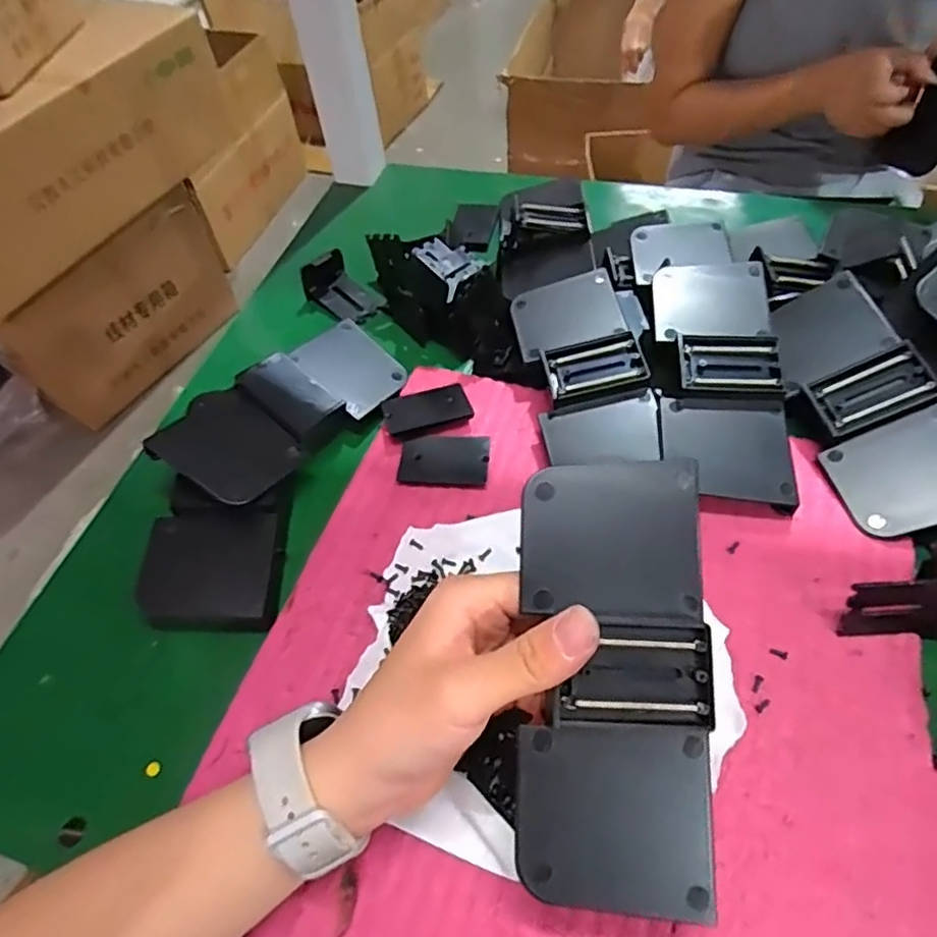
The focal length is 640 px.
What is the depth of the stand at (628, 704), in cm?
24.0
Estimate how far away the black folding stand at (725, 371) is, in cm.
38.5
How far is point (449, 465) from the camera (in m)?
0.39
